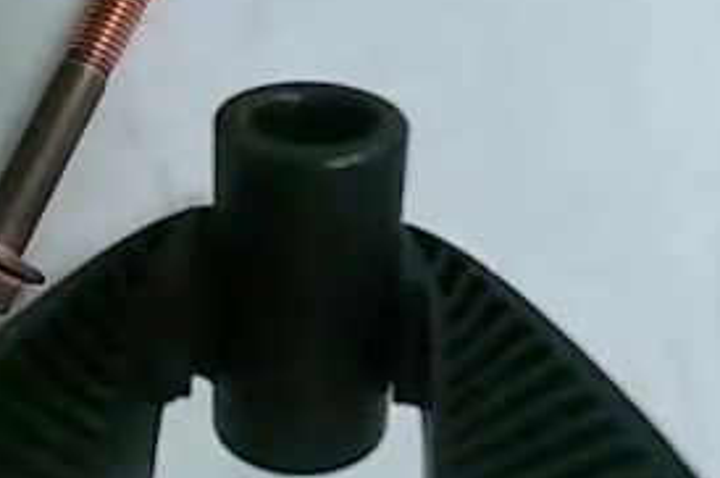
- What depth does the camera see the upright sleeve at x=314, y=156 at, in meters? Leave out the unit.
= 0.119
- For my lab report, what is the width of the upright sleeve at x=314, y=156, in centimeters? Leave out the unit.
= 2.1
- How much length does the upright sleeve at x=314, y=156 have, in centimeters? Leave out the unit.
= 4.4
